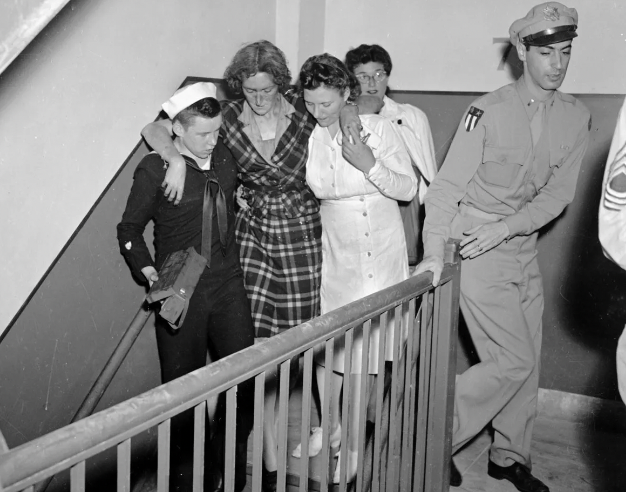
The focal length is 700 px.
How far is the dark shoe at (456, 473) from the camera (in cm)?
306.4
